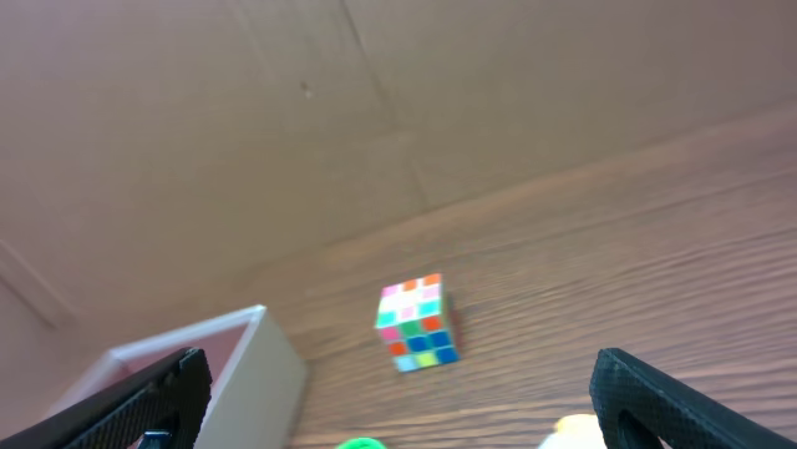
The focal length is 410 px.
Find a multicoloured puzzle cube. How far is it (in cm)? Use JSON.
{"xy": [414, 319], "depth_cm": 33.0}
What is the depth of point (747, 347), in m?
0.26
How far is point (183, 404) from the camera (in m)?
0.09
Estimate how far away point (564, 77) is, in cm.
52.3
